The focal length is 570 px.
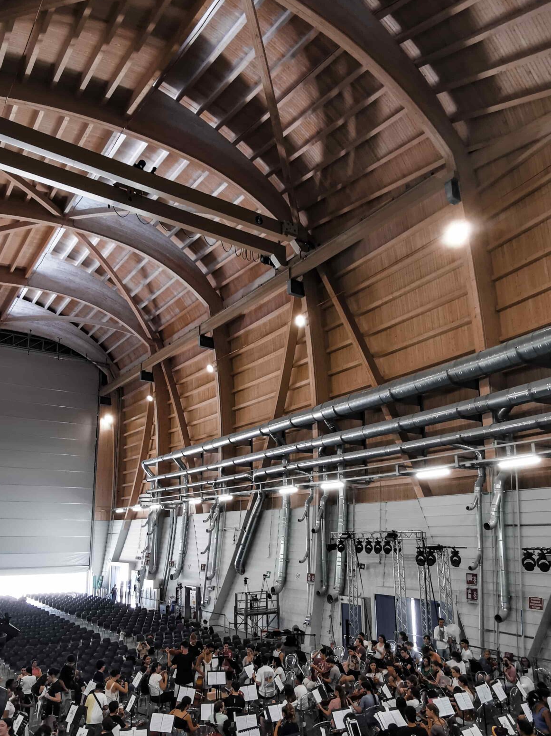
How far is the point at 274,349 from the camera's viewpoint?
81.1 feet

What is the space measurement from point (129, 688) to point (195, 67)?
56.8ft

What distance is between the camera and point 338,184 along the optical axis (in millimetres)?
19707

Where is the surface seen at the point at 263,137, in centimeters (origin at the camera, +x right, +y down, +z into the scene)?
(-47, -761, 1973)

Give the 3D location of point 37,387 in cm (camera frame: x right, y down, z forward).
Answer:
(-1587, 136, 3703)

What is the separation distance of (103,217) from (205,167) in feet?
22.1

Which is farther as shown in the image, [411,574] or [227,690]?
[411,574]

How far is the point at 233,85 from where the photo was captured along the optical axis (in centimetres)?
1829

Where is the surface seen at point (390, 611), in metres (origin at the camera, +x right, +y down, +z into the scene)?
(3.70, 7.92, 18.02)

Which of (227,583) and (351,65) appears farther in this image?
(227,583)

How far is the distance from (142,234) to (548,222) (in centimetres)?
1559

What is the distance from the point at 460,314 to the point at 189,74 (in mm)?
11064

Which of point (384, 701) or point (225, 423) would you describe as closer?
point (384, 701)

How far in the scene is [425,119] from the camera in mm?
14717

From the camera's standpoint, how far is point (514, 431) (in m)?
14.4

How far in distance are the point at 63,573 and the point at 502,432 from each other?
30801 millimetres

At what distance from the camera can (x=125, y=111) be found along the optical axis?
16877 mm

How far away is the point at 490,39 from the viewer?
14479 millimetres

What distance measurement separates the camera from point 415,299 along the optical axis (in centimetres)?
1849

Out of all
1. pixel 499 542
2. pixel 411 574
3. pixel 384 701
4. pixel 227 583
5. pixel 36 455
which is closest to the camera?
pixel 384 701

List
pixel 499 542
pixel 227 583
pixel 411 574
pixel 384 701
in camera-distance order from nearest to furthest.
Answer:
pixel 384 701, pixel 499 542, pixel 411 574, pixel 227 583

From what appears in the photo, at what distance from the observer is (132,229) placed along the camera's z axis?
23828 mm

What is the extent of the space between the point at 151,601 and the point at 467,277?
24.0 meters
